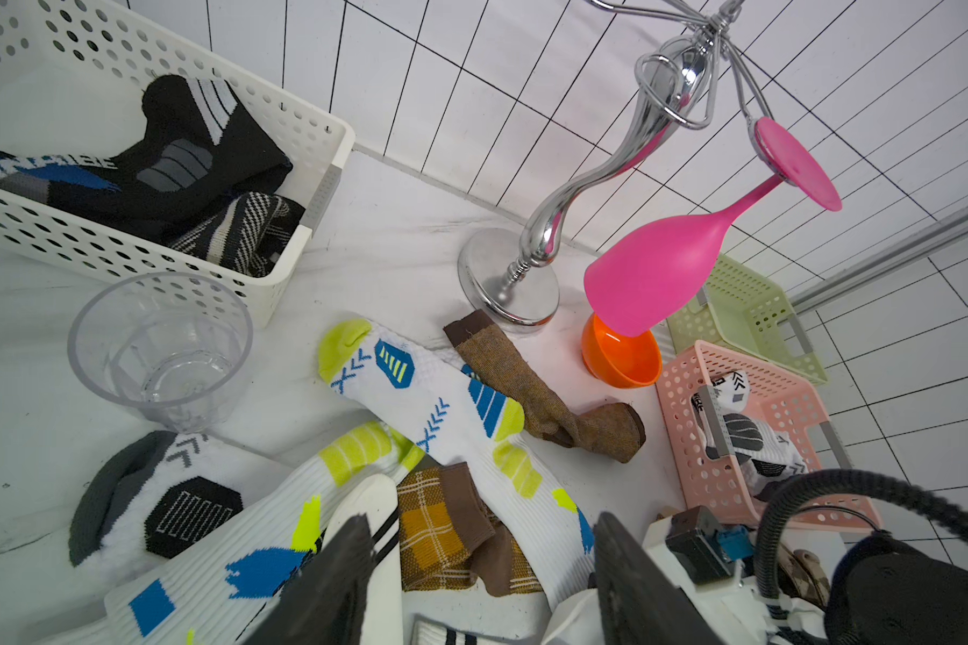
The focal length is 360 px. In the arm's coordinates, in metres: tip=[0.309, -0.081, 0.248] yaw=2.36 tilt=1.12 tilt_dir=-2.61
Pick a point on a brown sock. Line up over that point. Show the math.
Brown sock: pixel (607, 431)
Spot straight below the gripper: (323, 561)
Error right in the image ≈ 0.277 m
Error up in the image ≈ 0.120 m
Image right, in the arm's axes = (cos(yaw), sin(yaw)) = (cos(2.36), sin(2.36)) = (-0.710, 0.704)
Image up, in the arm's axes = (-sin(yaw), cos(yaw)) = (-0.704, -0.710)
Move = error right * image right + error up * image up = 0.277 * (-0.710, 0.704) + 0.120 * (-0.704, -0.710) = (-0.281, 0.110) m
New position = tip + move = (0.309, -0.081) + (-0.281, 0.110) = (0.028, 0.029) m
Distance to move = sqrt((-0.281)^2 + 0.110^2) = 0.302 m
Already lined up (within 0.02 m)? 0.302 >= 0.02, so no
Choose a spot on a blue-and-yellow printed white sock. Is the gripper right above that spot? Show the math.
Blue-and-yellow printed white sock: pixel (460, 420)
Spot straight below the gripper: (323, 561)
Error right in the image ≈ 0.097 m
Error up in the image ≈ 0.106 m
Image right, in the arm's axes = (cos(yaw), sin(yaw)) = (cos(2.36), sin(2.36)) = (-0.710, 0.704)
Image up, in the arm's axes = (-sin(yaw), cos(yaw)) = (-0.704, -0.710)
Move = error right * image right + error up * image up = 0.097 * (-0.710, 0.704) + 0.106 * (-0.704, -0.710) = (-0.143, -0.007) m
New position = tip + move = (0.309, -0.081) + (-0.143, -0.007) = (0.166, -0.088) m
Distance to move = sqrt((-0.143)^2 + (-0.007)^2) = 0.143 m
Lined up (within 0.02 m)? 0.143 >= 0.02, so no
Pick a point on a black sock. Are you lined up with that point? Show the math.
Black sock: pixel (145, 191)
Spot straight below the gripper: (323, 561)
Error right in the image ≈ -0.192 m
Error up in the image ≈ 0.235 m
Image right, in the arm's axes = (cos(yaw), sin(yaw)) = (cos(2.36), sin(2.36)) = (-0.710, 0.704)
Image up, in the arm's axes = (-sin(yaw), cos(yaw)) = (-0.704, -0.710)
Move = error right * image right + error up * image up = -0.192 * (-0.710, 0.704) + 0.235 * (-0.704, -0.710) = (-0.029, -0.302) m
New position = tip + move = (0.309, -0.081) + (-0.029, -0.302) = (0.280, -0.383) m
Distance to move = sqrt((-0.029)^2 + (-0.302)^2) = 0.303 m
Lined up (within 0.02 m)? 0.303 >= 0.02, so no
